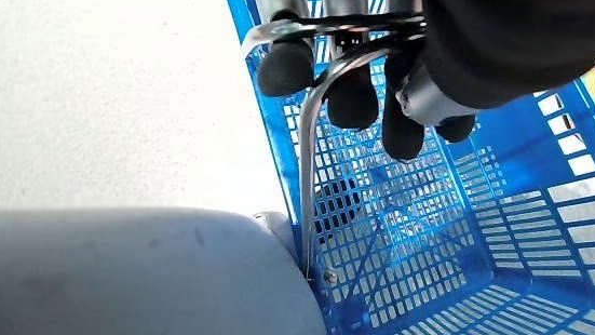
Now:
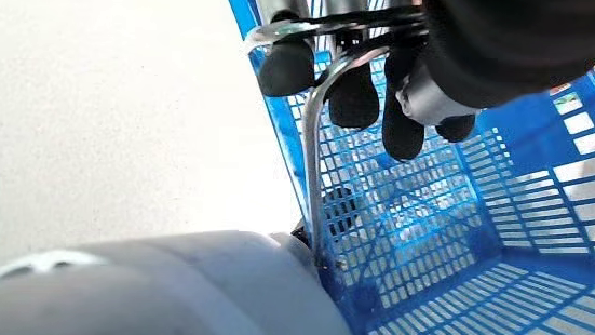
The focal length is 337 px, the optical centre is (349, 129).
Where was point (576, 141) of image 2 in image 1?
[569, 161]
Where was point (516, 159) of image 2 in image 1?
[508, 176]
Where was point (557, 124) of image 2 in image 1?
[551, 143]
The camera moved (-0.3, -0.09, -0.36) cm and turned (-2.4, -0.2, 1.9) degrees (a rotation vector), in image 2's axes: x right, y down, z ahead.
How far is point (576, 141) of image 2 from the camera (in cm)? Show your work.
Match in image 1: (569, 161)
Lens distortion: small
Corrected for the turn = (569, 161) rotated by (2.4, 0.2, -1.9) degrees = (571, 140)
Parallax in x = 571 - 576 = -5 px, too small to triangulate
Depth by eye: about 32.6 cm
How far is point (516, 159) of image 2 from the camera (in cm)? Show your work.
Match in image 1: (508, 176)
Lens distortion: small
Corrected for the turn = (508, 176) rotated by (2.4, 0.2, -1.9) degrees = (510, 156)
Parallax in x = 510 - 516 = -6 px, too small to triangulate
Depth by eye: about 39.6 cm
